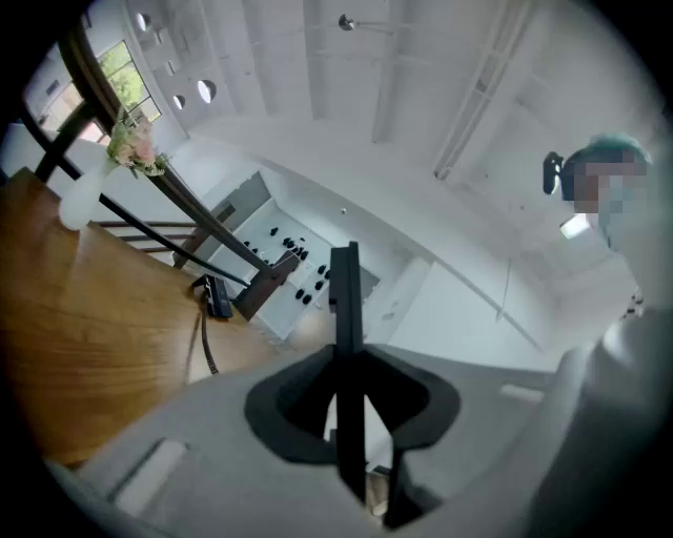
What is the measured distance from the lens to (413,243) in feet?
6.139

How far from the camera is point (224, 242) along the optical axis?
0.858 m

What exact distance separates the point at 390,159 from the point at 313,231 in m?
2.710

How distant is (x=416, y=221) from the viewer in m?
1.923

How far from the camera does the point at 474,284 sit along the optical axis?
1673mm

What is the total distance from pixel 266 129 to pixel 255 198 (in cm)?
173.5

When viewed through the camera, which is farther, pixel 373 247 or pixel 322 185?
pixel 373 247

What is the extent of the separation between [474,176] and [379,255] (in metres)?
2.824

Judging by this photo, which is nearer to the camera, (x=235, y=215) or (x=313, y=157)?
(x=313, y=157)

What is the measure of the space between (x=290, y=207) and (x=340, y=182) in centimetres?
288.2

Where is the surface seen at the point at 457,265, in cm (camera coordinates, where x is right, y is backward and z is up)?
(140.6, -174.4, 4.4)

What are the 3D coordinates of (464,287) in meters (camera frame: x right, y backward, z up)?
(1.463, -1.684, -0.229)

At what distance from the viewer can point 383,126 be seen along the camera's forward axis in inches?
89.01

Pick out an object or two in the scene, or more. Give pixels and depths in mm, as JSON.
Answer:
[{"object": "handset", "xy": [219, 298], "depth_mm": 647}]

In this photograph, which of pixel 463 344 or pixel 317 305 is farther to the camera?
pixel 317 305

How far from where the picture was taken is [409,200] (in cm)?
203.9

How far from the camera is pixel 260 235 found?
4221mm

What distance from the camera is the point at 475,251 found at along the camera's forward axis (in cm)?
181.7
